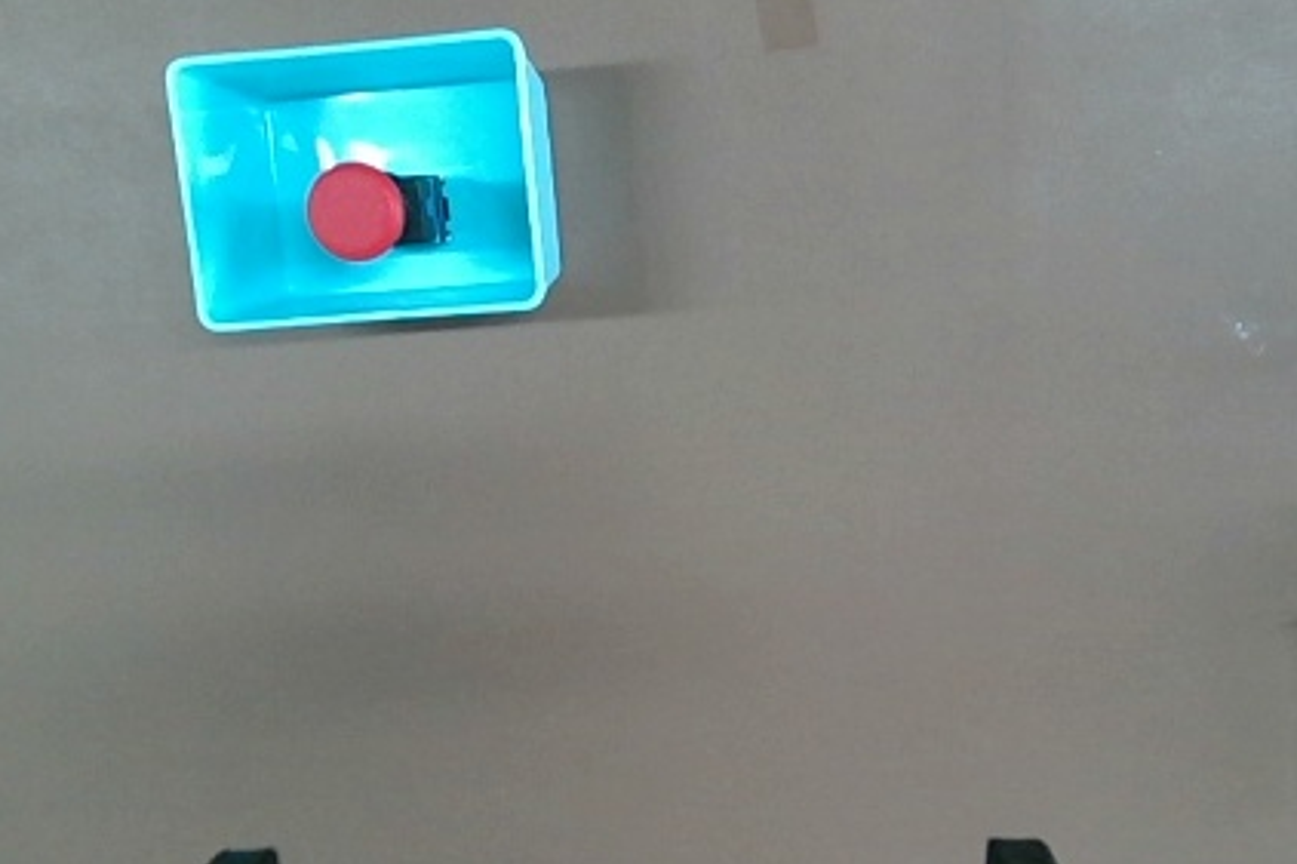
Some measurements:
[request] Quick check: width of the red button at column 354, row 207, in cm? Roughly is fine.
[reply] Around 4 cm
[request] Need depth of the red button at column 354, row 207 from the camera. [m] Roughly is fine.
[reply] Around 0.46 m
